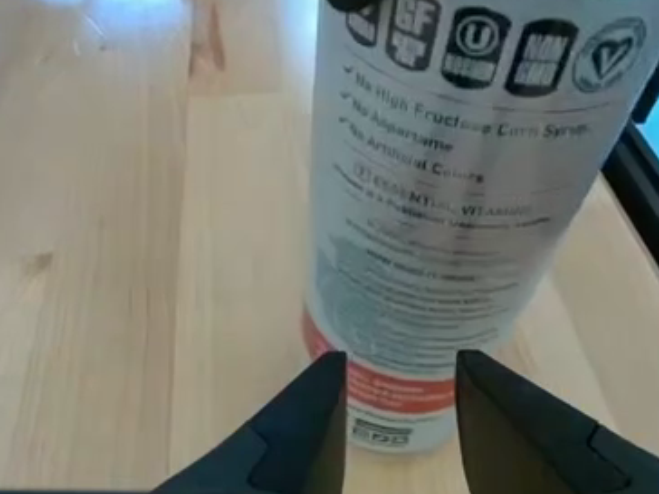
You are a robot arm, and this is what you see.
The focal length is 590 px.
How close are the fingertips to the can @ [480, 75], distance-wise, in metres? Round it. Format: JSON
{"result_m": 0.06}
